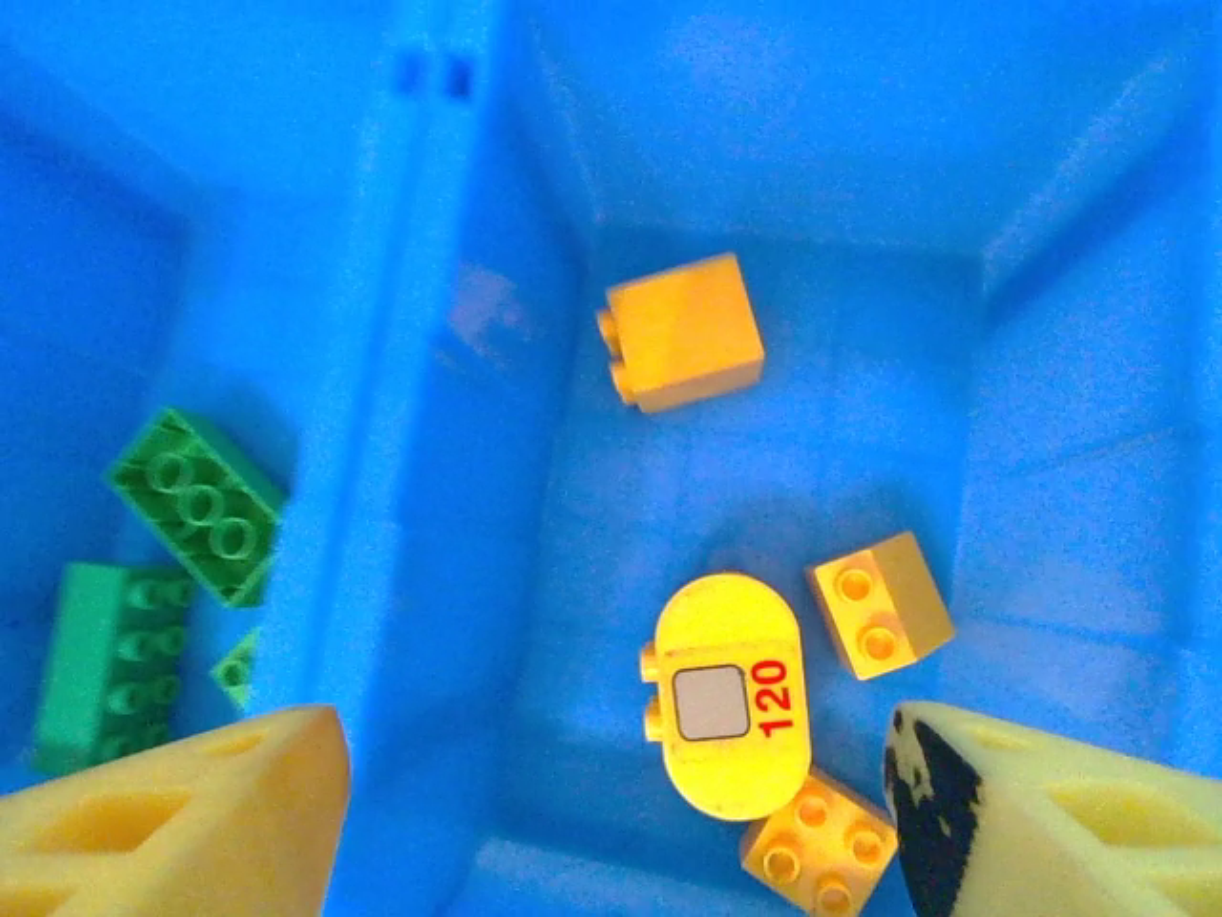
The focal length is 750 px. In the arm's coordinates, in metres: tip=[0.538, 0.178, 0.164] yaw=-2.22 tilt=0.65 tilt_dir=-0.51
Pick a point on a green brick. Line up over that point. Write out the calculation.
Green brick: pixel (210, 505)
Going straight down, the gripper lands at: (657, 668)
Offset right in the picture ~ -0.146 m
Offset up in the picture ~ 0.050 m
Picture right, in the arm's axes = (cos(yaw), sin(yaw)) = (cos(-2.22), sin(-2.22)) = (-0.605, -0.797)
Picture up, in the arm's axes = (-sin(yaw), cos(yaw)) = (0.797, -0.605)
Move = offset right * picture right + offset up * picture up = -0.146 * (-0.605, -0.797) + 0.050 * (0.797, -0.605) = (0.128, 0.086) m
Goal = tip + move = (0.538, 0.178) + (0.128, 0.086) = (0.666, 0.264) m
Distance to move = sqrt(0.128**2 + 0.086**2) = 0.154 m
Lined up before moving (within 0.02 m)? 0.154 >= 0.02, so no
